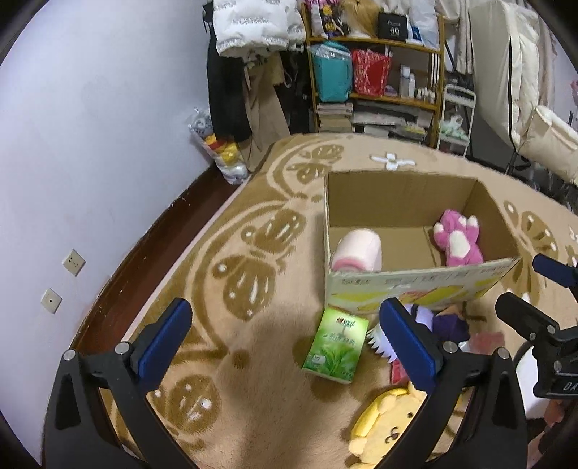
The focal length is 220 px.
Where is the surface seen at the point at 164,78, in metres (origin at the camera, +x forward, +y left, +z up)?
(0.759, 0.588, 0.763)

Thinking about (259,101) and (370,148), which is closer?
(370,148)

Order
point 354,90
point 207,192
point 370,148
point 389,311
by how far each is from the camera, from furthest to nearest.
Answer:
point 207,192 > point 354,90 > point 370,148 > point 389,311

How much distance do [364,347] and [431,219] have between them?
0.227 meters

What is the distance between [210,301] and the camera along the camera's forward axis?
0.297 metres

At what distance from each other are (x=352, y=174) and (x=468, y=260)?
0.204 meters

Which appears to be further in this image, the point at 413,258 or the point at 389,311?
the point at 413,258

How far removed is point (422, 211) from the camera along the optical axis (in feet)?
0.965

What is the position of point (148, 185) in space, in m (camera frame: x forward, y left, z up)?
(0.907, 0.663, 0.238)

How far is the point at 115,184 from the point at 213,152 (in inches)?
21.52

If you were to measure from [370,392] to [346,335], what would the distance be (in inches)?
2.99

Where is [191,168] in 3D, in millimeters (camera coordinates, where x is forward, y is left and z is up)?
(1138, 534, 379)

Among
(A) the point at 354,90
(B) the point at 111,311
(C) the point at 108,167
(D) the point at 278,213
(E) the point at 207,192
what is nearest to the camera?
(D) the point at 278,213

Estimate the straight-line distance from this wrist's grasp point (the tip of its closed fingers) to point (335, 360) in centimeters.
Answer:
12.1

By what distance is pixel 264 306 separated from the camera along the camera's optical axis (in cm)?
27.8

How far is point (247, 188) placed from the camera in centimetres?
47.8

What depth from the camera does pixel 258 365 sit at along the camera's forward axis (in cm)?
22.1

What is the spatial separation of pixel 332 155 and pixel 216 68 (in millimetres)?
771

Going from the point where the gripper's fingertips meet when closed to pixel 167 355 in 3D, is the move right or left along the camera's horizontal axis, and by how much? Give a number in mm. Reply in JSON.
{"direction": "left", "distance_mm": 48}

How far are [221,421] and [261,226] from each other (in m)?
0.305

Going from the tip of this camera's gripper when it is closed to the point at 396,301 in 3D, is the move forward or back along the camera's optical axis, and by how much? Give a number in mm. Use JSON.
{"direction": "back", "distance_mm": 32}

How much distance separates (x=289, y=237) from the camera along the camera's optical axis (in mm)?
352

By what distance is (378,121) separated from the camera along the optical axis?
1.017 metres

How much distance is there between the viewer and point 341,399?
7.29 inches

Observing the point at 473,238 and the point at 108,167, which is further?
the point at 108,167

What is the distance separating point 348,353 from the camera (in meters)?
0.197

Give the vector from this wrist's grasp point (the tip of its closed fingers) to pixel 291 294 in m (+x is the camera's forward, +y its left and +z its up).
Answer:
(0.152, -0.007, -0.043)
